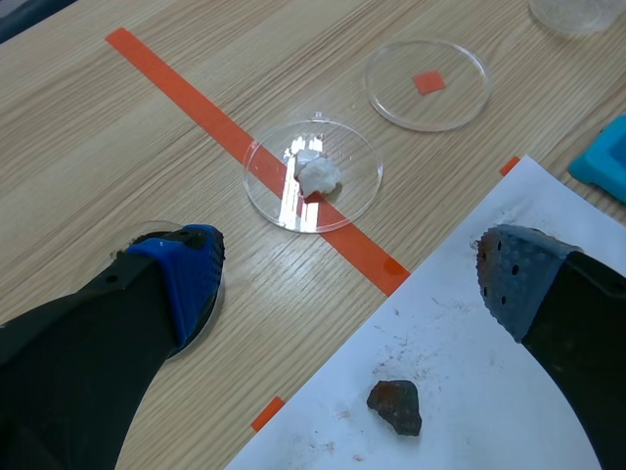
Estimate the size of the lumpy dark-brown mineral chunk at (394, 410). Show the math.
Real span ≈ 2.2 cm
Edge pixels: (394, 381), (394, 429)
Apparent span = 429 - 381 = 48 px
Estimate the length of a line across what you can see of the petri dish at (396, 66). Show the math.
Real span ≈ 9.3 cm
Edge pixels: (366, 85), (491, 85)
Apparent span = 491 - 366 = 125 px
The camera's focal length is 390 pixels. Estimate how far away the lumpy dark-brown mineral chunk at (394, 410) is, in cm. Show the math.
Distance = focal length × real span / apparent span = 390 × 2.2 / 48 = 17.9 cm
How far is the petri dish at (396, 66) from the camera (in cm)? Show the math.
Distance = focal length × real span / apparent span = 390 × 9.3 / 125 = 29.0 cm
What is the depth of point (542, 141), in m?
0.26
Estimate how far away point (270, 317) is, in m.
0.22
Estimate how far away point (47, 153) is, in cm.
27.8
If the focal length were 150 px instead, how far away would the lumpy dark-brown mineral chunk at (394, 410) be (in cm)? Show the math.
Distance = focal length × real span / apparent span = 150 × 2.2 / 48 = 6.9 cm
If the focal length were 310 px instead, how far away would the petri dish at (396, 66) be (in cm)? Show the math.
Distance = focal length × real span / apparent span = 310 × 9.3 / 125 = 23.1 cm
